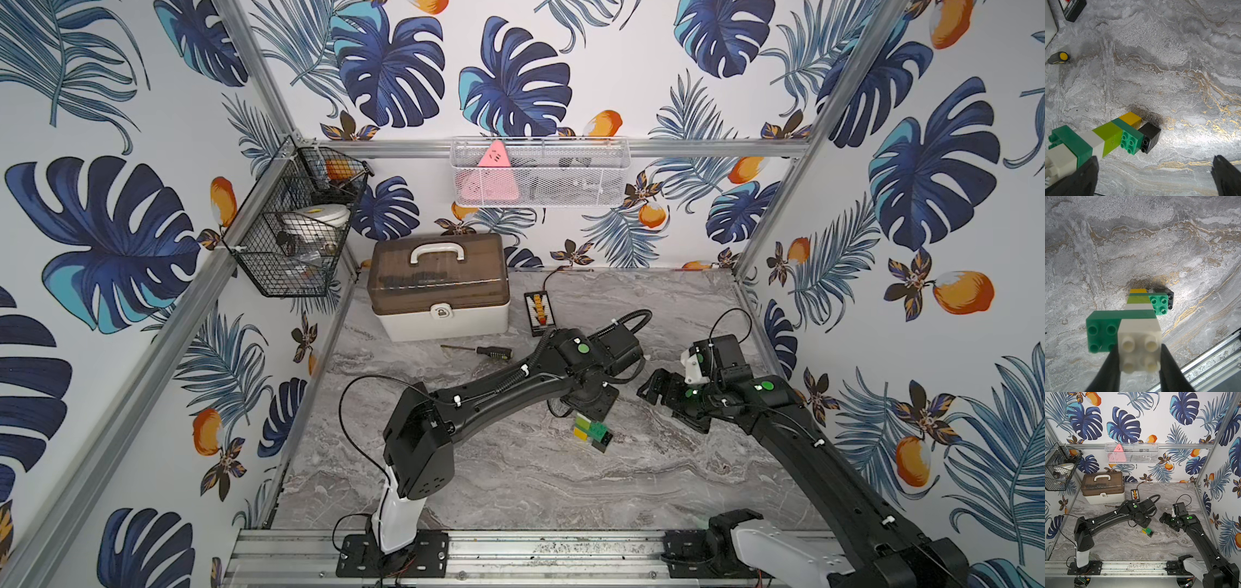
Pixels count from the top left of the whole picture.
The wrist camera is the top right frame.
- What's the along-axis gap between the gripper tips and the giraffe at (1100, 139)?
- ~0.08 m.
- Determine whether the giraffe at (1100, 139) is positioned to the right of the gripper in the frame. Reply YES or NO.
- NO.
